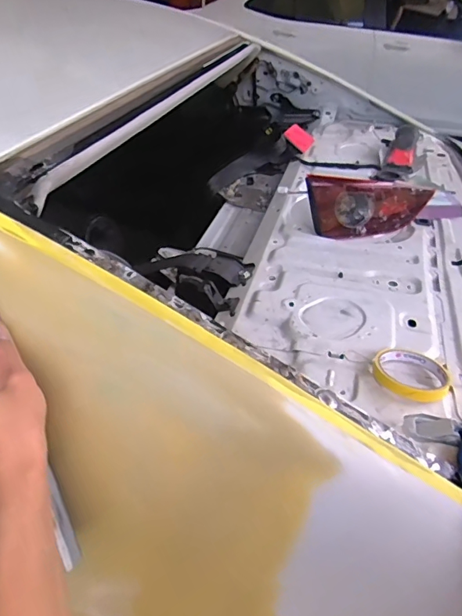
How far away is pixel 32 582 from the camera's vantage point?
11.38 inches

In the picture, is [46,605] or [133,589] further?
[133,589]

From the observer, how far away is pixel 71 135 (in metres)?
0.54

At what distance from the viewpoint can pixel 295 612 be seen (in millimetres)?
390

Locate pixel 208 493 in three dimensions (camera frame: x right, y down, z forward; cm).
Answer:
(-2.1, 16.6, 40.6)

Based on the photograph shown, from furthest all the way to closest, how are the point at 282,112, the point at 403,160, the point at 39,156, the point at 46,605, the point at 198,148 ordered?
the point at 198,148
the point at 282,112
the point at 403,160
the point at 39,156
the point at 46,605

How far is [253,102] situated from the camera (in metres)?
1.37

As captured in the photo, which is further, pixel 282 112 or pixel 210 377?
pixel 282 112

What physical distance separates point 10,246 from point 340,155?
917mm

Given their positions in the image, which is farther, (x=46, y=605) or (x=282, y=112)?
(x=282, y=112)

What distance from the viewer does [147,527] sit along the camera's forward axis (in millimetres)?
409

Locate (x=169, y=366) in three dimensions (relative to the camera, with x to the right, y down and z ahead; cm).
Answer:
(-5.5, 5.2, 40.2)

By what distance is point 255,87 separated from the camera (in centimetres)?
133.0

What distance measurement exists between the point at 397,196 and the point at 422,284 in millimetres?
208

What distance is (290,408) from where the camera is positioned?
398 mm

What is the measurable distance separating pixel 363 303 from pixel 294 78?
34.66 inches

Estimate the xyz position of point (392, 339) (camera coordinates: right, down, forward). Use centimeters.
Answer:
(21.5, 4.1, 60.2)

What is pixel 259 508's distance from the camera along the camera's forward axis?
1.308ft

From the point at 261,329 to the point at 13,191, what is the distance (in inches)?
13.64

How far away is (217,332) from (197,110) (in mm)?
1209

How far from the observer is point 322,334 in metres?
0.61

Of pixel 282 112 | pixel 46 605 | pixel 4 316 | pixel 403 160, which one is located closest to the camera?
pixel 46 605

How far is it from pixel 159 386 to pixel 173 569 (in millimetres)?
167
